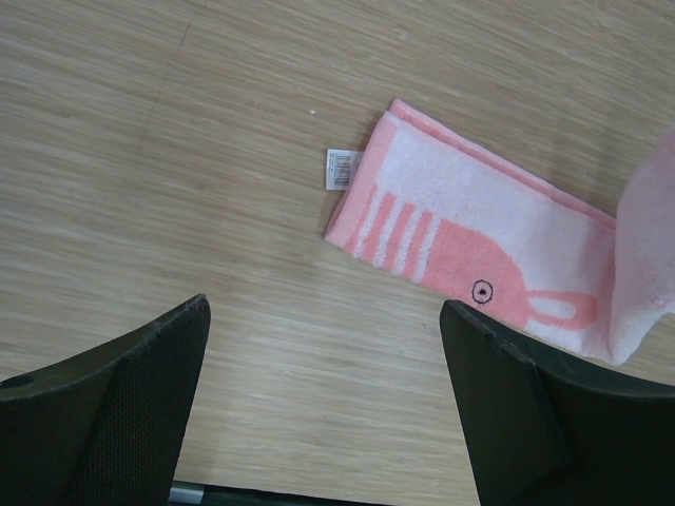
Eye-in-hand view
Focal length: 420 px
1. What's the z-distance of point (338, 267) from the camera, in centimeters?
32.7 cm
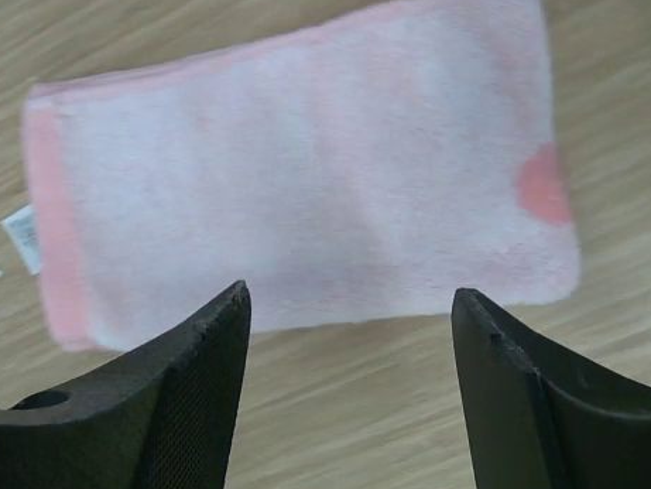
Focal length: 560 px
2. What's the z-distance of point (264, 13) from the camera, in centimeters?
24.3 cm
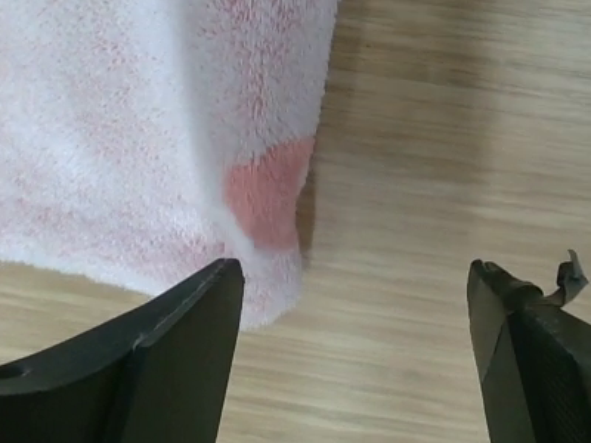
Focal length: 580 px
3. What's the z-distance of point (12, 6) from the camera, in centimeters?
15.1 cm
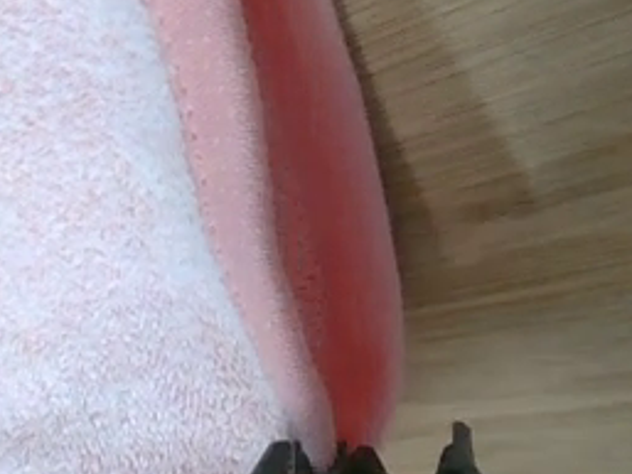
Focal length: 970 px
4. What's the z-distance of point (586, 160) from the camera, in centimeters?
13.6 cm
